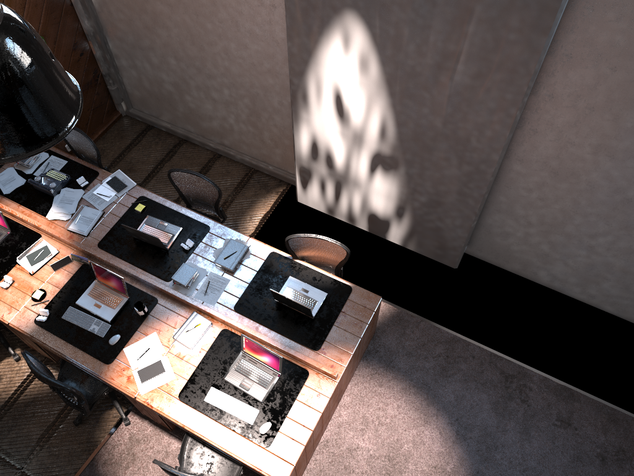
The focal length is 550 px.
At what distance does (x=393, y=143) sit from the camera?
4722mm

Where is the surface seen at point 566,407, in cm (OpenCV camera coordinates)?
(228, 155, 503)

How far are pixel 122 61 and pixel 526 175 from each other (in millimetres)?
4620

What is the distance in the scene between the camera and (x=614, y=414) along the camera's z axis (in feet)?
16.4

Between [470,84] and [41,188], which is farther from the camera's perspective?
[41,188]

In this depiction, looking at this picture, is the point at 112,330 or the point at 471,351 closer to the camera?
the point at 112,330

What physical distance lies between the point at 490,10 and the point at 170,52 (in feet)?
11.8

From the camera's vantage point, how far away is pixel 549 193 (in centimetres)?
475

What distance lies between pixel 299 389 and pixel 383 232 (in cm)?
210

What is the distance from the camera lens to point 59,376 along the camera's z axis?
4.73 m

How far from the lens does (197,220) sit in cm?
530

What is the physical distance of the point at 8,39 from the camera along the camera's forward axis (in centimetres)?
149

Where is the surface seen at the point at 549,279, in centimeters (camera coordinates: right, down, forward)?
(238, 43, 562)

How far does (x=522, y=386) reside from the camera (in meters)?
5.13

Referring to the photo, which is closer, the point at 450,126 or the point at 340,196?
the point at 450,126

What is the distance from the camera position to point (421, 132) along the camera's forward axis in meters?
4.46

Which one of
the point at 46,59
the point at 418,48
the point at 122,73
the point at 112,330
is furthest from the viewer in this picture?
the point at 122,73

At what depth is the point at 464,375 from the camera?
17.1ft

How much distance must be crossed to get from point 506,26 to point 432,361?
10.2 feet

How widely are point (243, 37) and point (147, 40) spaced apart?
53.8 inches

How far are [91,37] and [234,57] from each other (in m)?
1.93

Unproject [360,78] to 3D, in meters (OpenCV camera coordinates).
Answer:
(0.34, -1.26, 4.34)

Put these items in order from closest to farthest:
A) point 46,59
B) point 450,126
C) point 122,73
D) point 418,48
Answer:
point 46,59 < point 418,48 < point 450,126 < point 122,73
